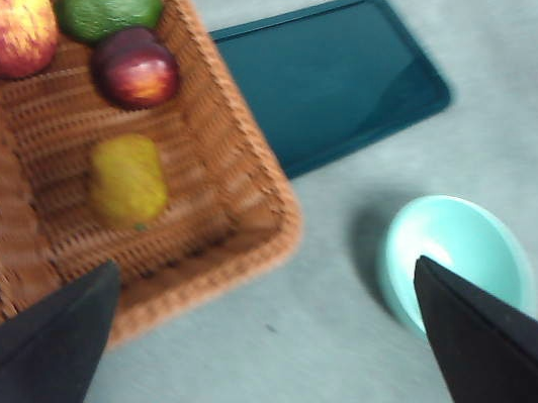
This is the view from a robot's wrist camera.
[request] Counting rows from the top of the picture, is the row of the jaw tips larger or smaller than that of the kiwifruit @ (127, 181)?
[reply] larger
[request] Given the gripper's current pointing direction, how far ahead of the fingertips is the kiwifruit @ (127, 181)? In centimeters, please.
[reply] 17.9 cm
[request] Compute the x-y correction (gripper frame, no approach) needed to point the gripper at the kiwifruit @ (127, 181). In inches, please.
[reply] 3.8 in left / 1.9 in down
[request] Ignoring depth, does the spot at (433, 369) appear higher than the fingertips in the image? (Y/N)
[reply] N
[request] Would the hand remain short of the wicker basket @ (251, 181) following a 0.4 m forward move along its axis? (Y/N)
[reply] N
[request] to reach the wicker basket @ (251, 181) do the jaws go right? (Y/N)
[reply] N
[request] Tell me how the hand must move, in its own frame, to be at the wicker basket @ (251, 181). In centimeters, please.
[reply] 1.4 cm left / 6.4 cm down / 21.3 cm forward
